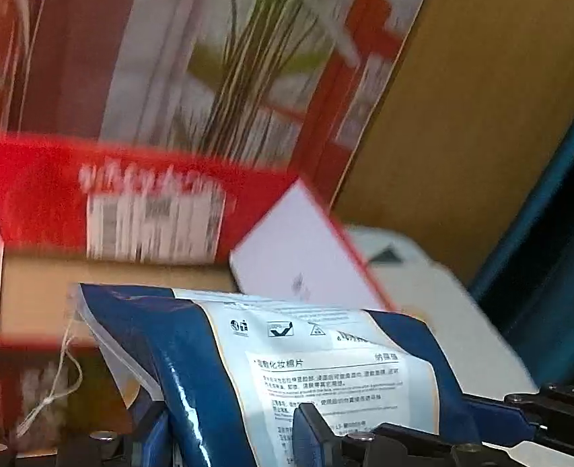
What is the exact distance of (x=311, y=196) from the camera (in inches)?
18.84

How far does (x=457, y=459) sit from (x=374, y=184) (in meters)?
0.755

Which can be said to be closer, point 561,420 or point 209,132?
point 561,420

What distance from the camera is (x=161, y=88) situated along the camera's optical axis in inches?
24.86

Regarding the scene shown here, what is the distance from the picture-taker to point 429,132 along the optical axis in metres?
0.769

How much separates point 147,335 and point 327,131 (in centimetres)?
64.1

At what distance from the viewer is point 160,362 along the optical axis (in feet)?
0.489

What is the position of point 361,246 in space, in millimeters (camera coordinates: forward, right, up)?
(719, 106, -18)

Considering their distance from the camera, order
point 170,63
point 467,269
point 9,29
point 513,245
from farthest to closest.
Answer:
point 467,269 > point 513,245 > point 170,63 > point 9,29

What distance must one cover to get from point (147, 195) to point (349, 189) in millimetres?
459

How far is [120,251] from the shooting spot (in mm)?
463

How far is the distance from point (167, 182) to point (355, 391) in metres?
0.323

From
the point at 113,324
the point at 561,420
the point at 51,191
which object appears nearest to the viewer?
the point at 113,324

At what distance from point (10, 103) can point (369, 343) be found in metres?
0.566

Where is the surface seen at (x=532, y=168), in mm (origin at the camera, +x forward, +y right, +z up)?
(744, 398, 114)

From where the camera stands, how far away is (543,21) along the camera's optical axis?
2.123 feet

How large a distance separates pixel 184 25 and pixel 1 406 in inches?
19.92

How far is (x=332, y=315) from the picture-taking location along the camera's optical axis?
0.200 m

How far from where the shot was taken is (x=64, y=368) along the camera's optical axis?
0.231 metres

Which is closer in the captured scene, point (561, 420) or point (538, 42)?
point (561, 420)

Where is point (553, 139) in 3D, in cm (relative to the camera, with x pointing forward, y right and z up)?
(71.6, 42.6, 15.9)

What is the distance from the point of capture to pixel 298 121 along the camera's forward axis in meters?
0.731
